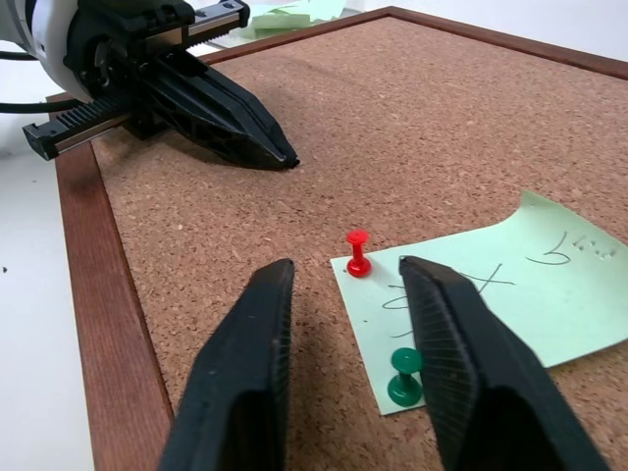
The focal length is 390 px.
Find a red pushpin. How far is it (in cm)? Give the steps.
Pixel: (358, 267)
Edges: (359, 230), (359, 277)
Apparent size = 277 − 230 = 47 px
Real size ≈ 1.5 cm
Distance = focal length × real size / apparent size = 390 × 1.5 / 47 = 12.4 cm
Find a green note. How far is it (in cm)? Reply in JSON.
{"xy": [550, 274], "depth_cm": 11.4}
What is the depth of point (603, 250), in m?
0.12
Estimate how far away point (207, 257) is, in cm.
13.3
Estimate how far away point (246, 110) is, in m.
0.17
